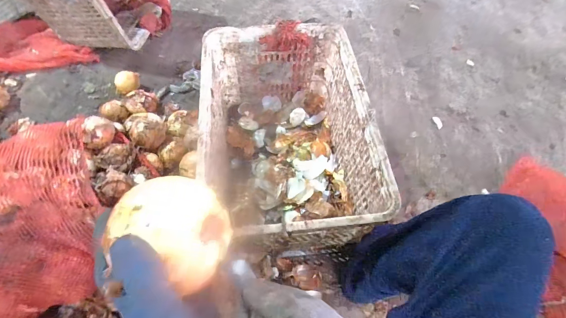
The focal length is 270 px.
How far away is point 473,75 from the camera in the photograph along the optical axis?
0.98m

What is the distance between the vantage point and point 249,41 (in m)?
0.70

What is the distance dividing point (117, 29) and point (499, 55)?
1.36 meters

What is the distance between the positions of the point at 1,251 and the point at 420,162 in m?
0.98

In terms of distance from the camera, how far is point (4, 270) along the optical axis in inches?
17.65

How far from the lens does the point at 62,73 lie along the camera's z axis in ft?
3.19

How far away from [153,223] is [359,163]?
0.49m

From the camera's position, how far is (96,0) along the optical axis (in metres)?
0.82

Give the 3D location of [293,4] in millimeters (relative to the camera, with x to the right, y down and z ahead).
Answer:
(43, -658, 1171)

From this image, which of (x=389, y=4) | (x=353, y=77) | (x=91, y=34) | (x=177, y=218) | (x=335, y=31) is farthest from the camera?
(x=389, y=4)

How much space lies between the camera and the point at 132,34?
40.41 inches

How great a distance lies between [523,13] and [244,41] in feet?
4.34

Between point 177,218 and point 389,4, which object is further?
point 389,4

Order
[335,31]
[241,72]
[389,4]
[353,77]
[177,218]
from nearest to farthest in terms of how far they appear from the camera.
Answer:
[177,218] → [353,77] → [335,31] → [241,72] → [389,4]

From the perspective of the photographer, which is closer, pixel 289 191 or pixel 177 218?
pixel 177 218

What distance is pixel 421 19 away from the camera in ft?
3.67

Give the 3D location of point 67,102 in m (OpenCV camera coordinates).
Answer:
(-0.734, -0.192, 0.936)

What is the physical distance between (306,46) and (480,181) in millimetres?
653

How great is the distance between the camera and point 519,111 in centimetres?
92.2

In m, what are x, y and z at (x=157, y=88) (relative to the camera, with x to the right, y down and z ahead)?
(-0.432, -0.241, 0.942)

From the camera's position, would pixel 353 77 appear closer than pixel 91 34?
Yes

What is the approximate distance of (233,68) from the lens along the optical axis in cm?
76.9

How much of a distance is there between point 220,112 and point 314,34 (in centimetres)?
32.1
